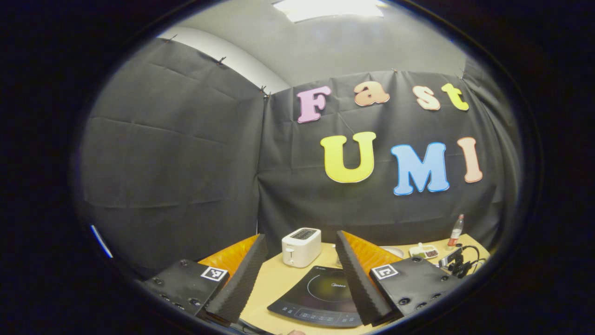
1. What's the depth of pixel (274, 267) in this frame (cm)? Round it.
Close to 59 cm.
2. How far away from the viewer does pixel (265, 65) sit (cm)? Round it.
The camera is 209 cm from pixel (265, 65).
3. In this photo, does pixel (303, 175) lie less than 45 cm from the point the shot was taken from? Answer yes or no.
no
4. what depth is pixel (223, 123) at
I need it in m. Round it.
Its depth is about 0.95 m.
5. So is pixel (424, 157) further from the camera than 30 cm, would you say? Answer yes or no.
yes
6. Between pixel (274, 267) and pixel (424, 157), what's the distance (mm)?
I'd say 1106 mm.
